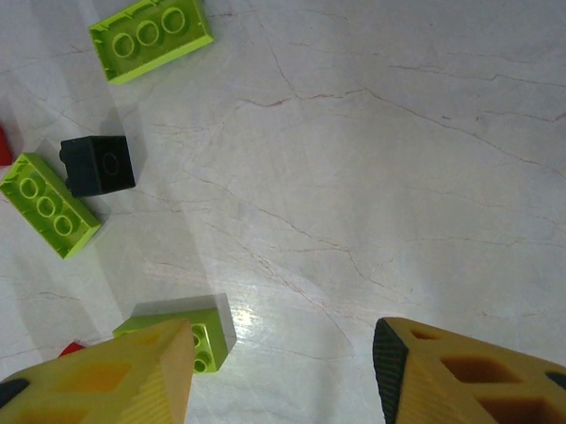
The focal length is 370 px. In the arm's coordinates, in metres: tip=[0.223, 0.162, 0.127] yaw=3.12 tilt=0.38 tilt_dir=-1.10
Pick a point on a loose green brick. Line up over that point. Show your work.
Loose green brick: pixel (207, 328)
Where the gripper would land: (322, 237)
Offset right in the picture ≈ -0.064 m
Offset up in the picture ≈ -0.052 m
Picture right, in the arm's axes = (cos(yaw), sin(yaw)) = (cos(3.12), sin(3.12)) = (-1.000, 0.022)
Picture up, in the arm's axes = (-sin(yaw), cos(yaw)) = (-0.022, -1.000)
Move = offset right × picture right + offset up × picture up = -0.064 × (-1.000, 0.022) + (-0.052) × (-0.022, -1.000) = (0.065, 0.051) m
New position = tip + move = (0.223, 0.162) + (0.065, 0.051) = (0.288, 0.213) m
Length of the move = √(0.065² + 0.051²) = 0.083 m
Lined up to begin with (within 0.02 m)? 0.083 ≥ 0.02, so no
